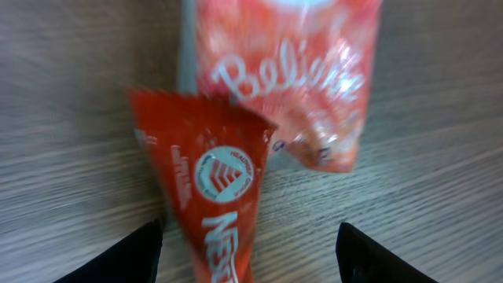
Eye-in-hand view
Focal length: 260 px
Prompt: As seen by the hand camera, should the hand move up or down to line up on the packet at x=207, y=137?
Response: up

